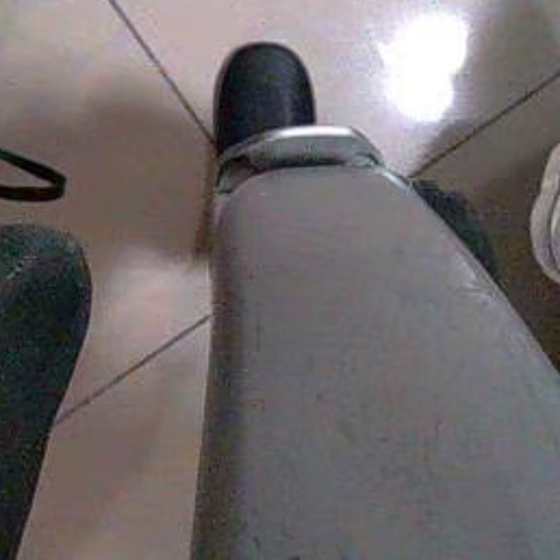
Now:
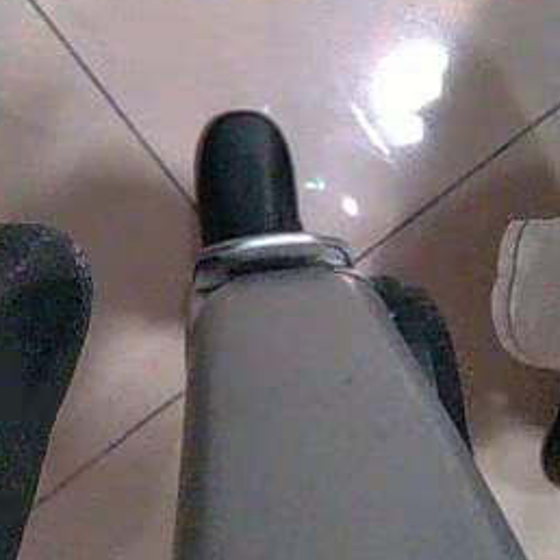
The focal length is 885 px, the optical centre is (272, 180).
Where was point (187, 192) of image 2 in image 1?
[205, 124]
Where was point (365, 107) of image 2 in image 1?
[394, 44]
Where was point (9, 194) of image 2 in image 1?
[24, 118]
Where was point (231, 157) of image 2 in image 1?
[253, 85]
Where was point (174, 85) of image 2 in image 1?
[198, 14]
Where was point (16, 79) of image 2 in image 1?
[35, 0]
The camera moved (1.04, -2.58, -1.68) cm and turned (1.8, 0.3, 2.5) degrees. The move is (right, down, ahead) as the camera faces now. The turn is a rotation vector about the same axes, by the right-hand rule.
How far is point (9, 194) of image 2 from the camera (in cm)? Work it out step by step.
Match in image 1: (24, 118)
Lens distortion: small
Without the rotation = (24, 118) rotated by (-1.8, -0.3, -2.5) degrees = (18, 157)
Disparity in y = 157 - 194 = -37 px
Pixels from centre = 157 - 180 = -23 px
Depth = (focal length × move down - pixels from centre × move ahead) / disparity = (885 × (-2.58) - (-23) × (-1.68)) / (-37) = (-2283.3 - 38.64) / (-37) = -2321.94 / (-37) = 62.8 cm
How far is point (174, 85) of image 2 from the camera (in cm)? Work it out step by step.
Match in image 1: (198, 14)
Lens distortion: small
Without the rotation = (198, 14) rotated by (-1.8, -0.3, -2.5) degrees = (187, 46)
Disparity in y = 46 - 85 = -39 px
Pixels from centre = 46 - 180 = -134 px
Depth = (focal length × move down - pixels from centre × move ahead) / disparity = (885 × (-2.58) - (-134) × (-1.68)) / (-39) = (-2283.3 - 225.12) / (-39) = -2508.42 / (-39) = 64.3 cm
